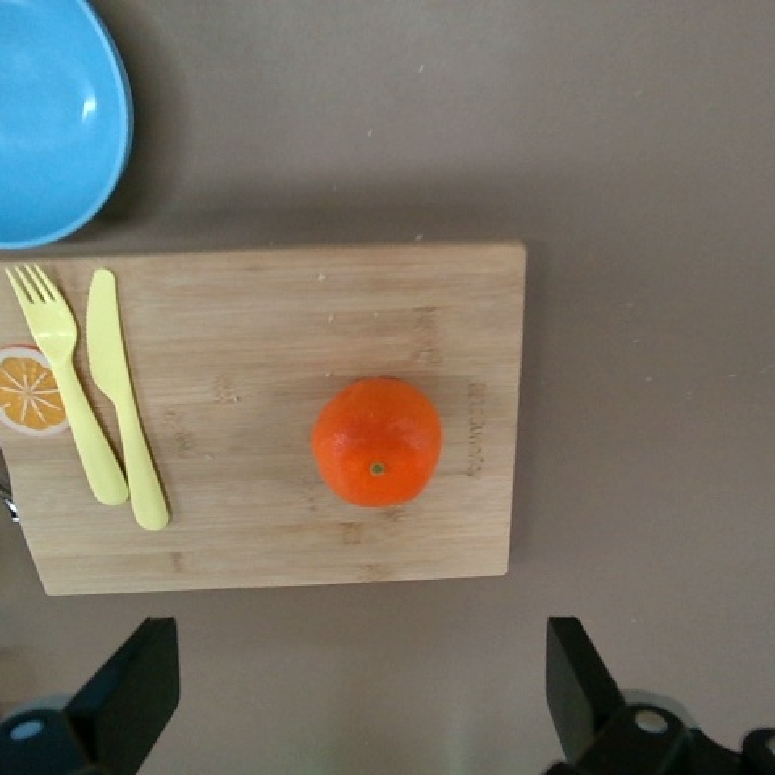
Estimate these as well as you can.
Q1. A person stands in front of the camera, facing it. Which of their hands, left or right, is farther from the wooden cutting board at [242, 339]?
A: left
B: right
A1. A

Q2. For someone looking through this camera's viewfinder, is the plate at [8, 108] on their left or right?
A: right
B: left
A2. B

